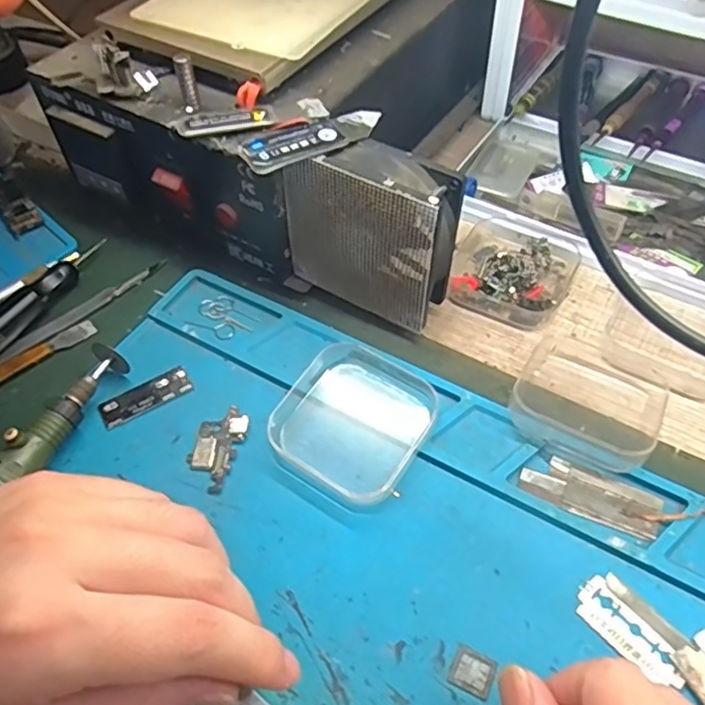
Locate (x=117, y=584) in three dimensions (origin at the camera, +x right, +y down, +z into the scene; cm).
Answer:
(-6.6, 6.5, 17.2)

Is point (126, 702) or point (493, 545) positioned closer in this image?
point (126, 702)

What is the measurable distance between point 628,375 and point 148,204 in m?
0.274

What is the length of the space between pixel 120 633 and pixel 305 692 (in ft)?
0.291

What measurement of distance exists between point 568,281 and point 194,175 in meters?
0.208

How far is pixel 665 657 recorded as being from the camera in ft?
0.726

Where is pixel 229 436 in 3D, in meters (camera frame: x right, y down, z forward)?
(-0.056, 0.039, 0.282)

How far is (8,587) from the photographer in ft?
0.521

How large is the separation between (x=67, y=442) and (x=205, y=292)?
0.351 feet

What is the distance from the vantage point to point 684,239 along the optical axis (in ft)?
1.158

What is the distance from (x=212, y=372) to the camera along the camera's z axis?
1.008ft

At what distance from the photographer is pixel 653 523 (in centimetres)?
25.1

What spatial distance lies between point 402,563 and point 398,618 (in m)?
0.021

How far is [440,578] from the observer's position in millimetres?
242

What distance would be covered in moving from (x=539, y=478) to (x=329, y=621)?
107 mm

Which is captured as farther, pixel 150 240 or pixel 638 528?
pixel 150 240

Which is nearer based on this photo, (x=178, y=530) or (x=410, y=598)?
(x=178, y=530)

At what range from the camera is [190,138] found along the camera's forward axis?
28.0cm

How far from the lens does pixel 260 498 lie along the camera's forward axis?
0.873 ft

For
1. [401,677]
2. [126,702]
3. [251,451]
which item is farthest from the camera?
[251,451]

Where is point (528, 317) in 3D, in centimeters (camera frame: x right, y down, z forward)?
(9.4, -1.9, 32.7)

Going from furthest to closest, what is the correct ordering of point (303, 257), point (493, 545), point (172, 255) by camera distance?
1. point (172, 255)
2. point (303, 257)
3. point (493, 545)

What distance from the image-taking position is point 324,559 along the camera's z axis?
249mm
